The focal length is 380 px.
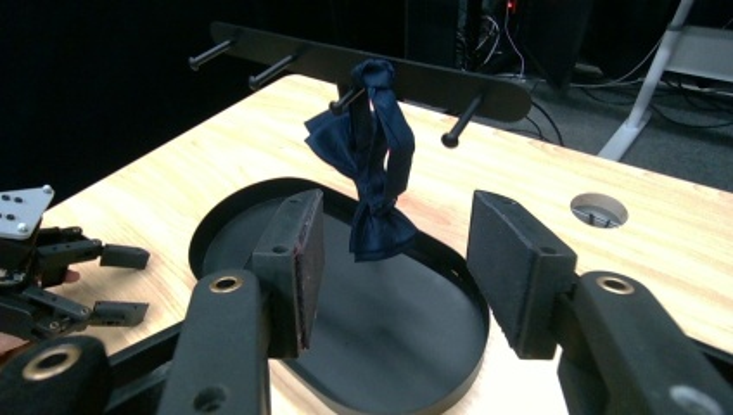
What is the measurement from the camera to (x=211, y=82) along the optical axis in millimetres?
1201

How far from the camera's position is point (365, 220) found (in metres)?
0.277

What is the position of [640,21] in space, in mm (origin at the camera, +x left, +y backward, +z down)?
(-1101, -1495, -744)

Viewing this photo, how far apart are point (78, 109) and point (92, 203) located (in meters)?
0.631

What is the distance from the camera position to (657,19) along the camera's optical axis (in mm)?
1452

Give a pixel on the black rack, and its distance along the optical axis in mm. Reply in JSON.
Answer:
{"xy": [441, 92], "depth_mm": 211}

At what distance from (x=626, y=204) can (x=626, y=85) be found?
5.383 feet

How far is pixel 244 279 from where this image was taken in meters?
0.071

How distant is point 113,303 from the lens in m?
0.313

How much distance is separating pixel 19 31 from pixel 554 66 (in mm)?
1651

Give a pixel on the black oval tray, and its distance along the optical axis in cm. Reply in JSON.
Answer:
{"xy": [260, 208], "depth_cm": 42.4}

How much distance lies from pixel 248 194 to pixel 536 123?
4.717 ft

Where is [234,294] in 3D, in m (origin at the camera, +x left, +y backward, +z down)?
(0.023, -0.066, 0.015)

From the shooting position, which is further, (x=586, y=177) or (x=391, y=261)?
(x=586, y=177)

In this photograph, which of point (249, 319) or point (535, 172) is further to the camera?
point (535, 172)

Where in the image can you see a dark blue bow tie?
(374, 165)

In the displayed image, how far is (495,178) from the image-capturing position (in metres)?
0.415

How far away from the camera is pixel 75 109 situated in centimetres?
92.7

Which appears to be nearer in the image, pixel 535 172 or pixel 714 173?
pixel 535 172

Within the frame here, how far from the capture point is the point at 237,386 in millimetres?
48
